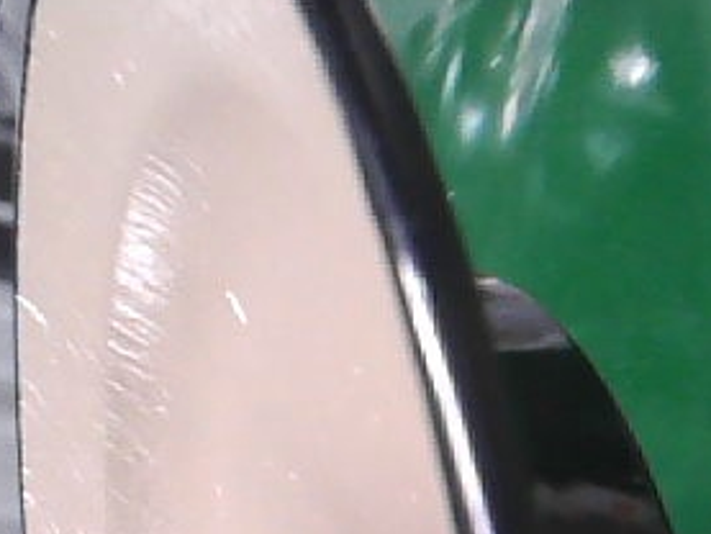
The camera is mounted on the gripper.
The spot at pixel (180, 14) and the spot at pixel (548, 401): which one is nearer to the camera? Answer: spot at pixel (548, 401)
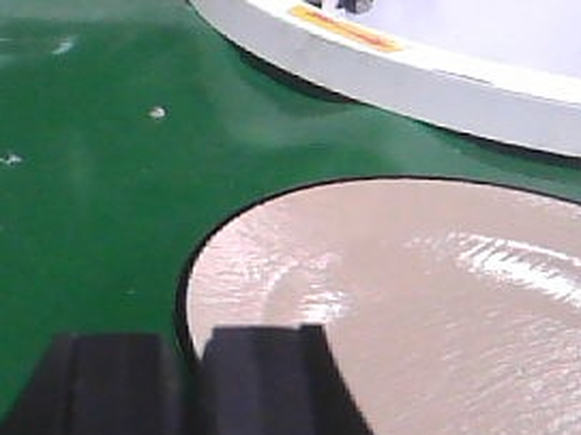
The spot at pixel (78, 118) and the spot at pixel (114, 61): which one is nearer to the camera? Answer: spot at pixel (78, 118)
